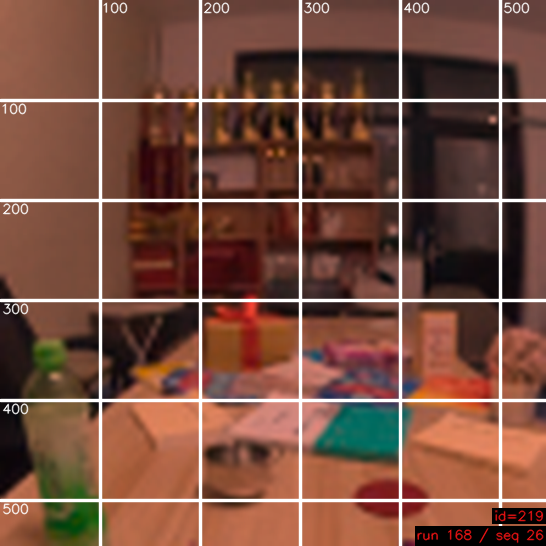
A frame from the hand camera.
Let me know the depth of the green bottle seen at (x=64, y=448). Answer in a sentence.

From the lens, the green bottle seen at (x=64, y=448) is about 1.3 feet away.

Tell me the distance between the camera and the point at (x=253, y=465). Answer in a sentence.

The depth of the point at (x=253, y=465) is 1.8 feet.

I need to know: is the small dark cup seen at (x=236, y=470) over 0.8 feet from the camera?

Yes

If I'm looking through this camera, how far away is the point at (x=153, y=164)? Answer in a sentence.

The z-distance from the camera to the point at (x=153, y=164) is 11.2 feet.

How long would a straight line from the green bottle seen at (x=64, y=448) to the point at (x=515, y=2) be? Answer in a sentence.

The distance from the green bottle seen at (x=64, y=448) to the point at (x=515, y=2) is 12.8 feet.

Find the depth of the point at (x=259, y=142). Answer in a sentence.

The estimated depth of the point at (x=259, y=142) from the camera is 11.2 feet.

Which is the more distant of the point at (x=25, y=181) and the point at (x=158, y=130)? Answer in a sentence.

Looking at the point at (x=25, y=181) and the point at (x=158, y=130), the one further back is the point at (x=158, y=130).

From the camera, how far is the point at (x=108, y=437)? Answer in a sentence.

The point at (x=108, y=437) is at a depth of 2.3 feet.

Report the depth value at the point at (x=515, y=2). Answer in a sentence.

The picture puts the point at (x=515, y=2) at a depth of 9.5 feet.

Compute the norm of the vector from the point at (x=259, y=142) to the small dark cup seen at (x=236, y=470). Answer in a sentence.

The actual distance between the point at (x=259, y=142) and the small dark cup seen at (x=236, y=470) is close to 10.3 feet.

